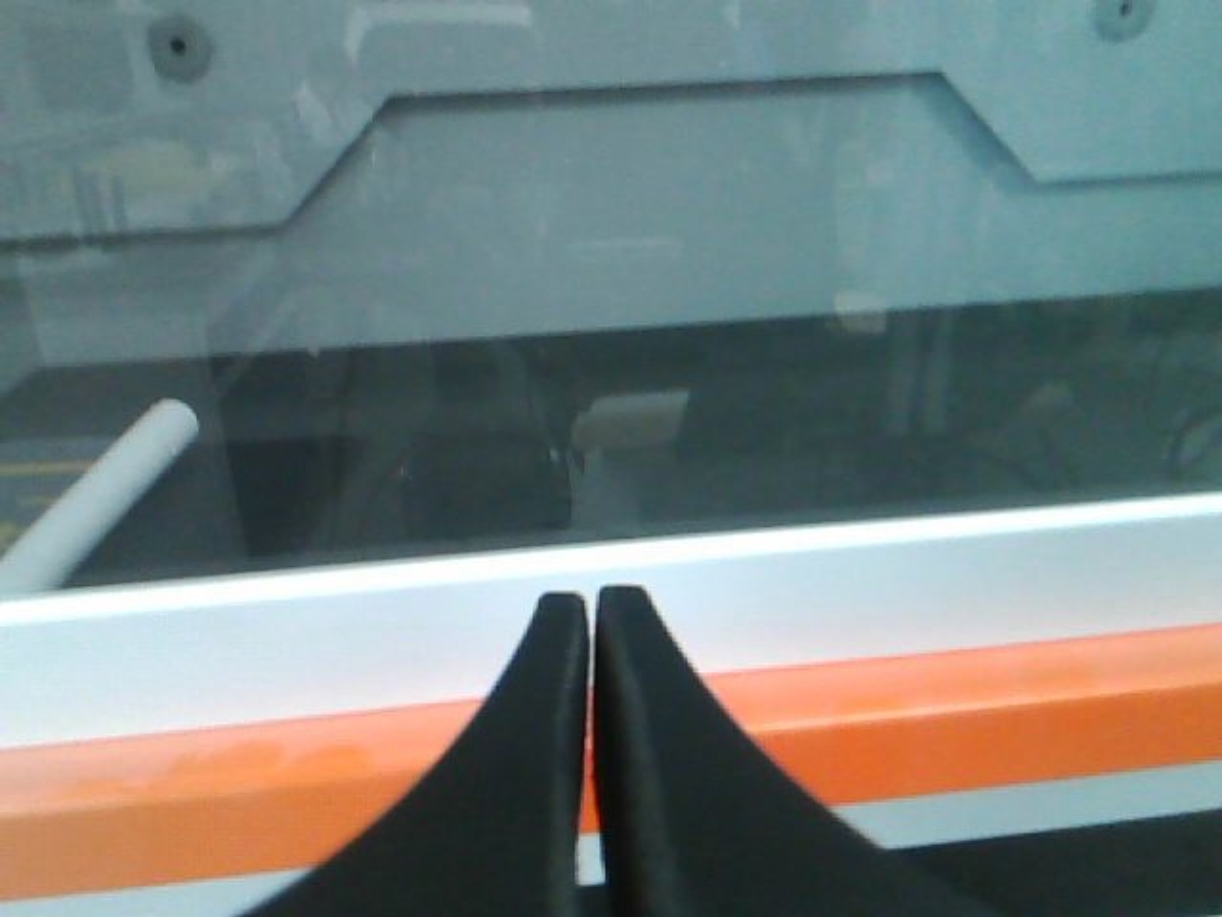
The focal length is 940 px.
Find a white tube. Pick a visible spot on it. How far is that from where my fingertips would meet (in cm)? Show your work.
Where the fingertips would meet: at (589, 651), depth: about 12.0 cm
White tube: at (105, 493), depth: about 57.5 cm
Ahead = object depth - fingertip depth = 57.5 - 12.0 = 45.5 cm
Right of the fingertips: about -29.2 cm
Down from the fingertips: about 1.7 cm
Total distance = sqrt(ahead^2 + right^2 + down^2) = sqrt(45.5^2 + (-29.2)^2 + 1.7^2) = 54.1 cm
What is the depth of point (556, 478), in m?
0.647
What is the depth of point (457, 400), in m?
0.799
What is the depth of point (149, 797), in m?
0.209
